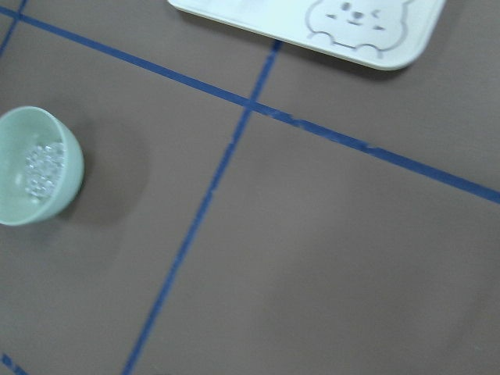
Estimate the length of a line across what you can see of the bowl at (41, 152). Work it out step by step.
Physical size ≈ 12.7 cm
Edges: (41, 108), (41, 219)
Size in pixels = 219 − 108 = 111 px
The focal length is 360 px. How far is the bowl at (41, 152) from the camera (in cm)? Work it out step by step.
Distance = focal length × physical size ÷ size in pixels = 360 × 12.7 ÷ 111 = 41.2 cm
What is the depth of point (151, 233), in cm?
40.3
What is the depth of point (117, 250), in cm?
41.2
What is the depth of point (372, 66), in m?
0.353
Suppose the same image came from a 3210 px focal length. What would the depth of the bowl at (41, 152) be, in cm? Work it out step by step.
Distance = focal length × physical size ÷ size in pixels = 3210 × 12.7 ÷ 111 = 367.3 cm
